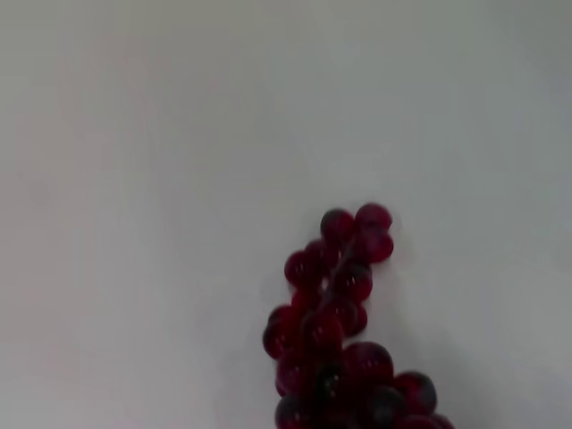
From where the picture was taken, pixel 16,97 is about 0.34 meters away.
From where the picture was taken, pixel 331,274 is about 0.25 meters away.
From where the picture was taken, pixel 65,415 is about 0.26 meters away.
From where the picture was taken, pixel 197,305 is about 0.27 meters away.
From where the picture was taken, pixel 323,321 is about 0.21 meters away.
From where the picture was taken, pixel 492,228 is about 0.26 meters away.
